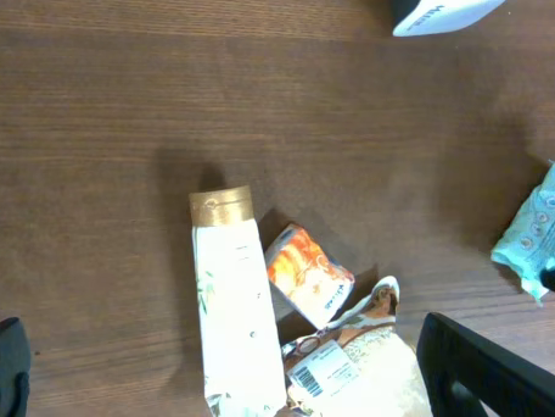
Operator: At what distance from the camera does the small orange packet appear (meters)? Digits only.
Robot: 0.324
Operator: Length of the gold cap (meters)? Digits only.
Robot: 0.044
Operator: gripper aperture needed for the small orange packet (meters)? Digits only.
Robot: 0.049
Operator: What's your best estimate of how long the small orange packet is (meters)? Digits only.
Robot: 0.079
Operator: Is the gold cap small enough across to fit a 0.059 m opening? Answer yes or no.
Robot: yes
Operator: How far back from the lens is the barcode (meters)? Digits only.
Robot: 0.320
